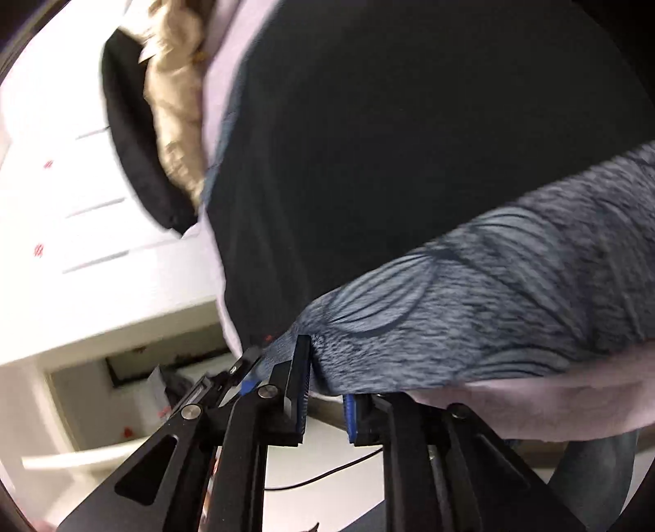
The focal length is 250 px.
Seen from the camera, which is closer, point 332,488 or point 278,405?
point 278,405

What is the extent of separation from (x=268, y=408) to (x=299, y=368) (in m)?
0.022

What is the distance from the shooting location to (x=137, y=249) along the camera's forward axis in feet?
3.537

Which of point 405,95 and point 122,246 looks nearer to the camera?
point 405,95

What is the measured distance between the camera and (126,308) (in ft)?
3.199

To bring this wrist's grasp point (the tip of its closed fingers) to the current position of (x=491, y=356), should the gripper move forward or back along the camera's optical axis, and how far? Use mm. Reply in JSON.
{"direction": "back", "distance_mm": 54}

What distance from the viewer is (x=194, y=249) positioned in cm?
122.9

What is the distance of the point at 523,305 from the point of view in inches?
2.66

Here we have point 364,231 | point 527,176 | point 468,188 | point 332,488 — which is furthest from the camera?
point 332,488

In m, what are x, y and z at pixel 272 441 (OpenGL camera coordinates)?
(-0.015, -0.050, -0.064)

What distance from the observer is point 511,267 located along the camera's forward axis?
2.76 inches

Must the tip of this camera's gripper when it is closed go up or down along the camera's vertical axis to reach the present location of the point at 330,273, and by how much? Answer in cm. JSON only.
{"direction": "up", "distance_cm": 3.9}

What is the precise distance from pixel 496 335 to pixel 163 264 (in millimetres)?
1388

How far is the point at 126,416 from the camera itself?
197.4 centimetres

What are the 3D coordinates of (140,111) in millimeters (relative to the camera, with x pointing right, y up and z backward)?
(-359, 329, -314)

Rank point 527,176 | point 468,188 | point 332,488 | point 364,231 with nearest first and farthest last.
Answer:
1. point 527,176
2. point 468,188
3. point 364,231
4. point 332,488

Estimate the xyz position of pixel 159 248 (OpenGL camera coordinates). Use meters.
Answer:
(-0.868, 0.157, -1.138)

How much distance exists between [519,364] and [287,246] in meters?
0.188

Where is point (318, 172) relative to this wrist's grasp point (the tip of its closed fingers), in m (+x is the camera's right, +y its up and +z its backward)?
(-0.003, 0.108, -0.031)

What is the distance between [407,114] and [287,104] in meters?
0.106

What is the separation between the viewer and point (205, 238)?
0.486 m

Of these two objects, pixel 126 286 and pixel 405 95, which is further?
pixel 126 286

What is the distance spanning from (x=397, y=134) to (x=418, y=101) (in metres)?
0.022

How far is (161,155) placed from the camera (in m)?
0.369

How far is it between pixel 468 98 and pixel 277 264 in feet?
0.675

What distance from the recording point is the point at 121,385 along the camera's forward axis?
2.196 m

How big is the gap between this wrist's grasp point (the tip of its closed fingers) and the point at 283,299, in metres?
0.127
